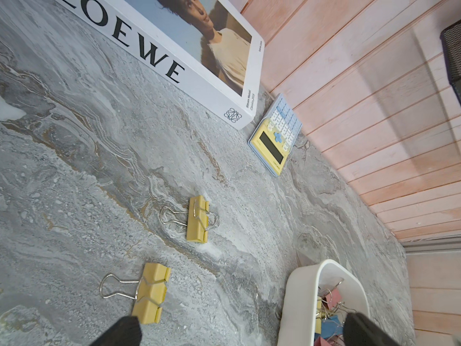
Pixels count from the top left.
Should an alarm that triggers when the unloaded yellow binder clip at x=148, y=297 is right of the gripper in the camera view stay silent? yes
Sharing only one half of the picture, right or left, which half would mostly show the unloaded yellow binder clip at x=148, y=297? left
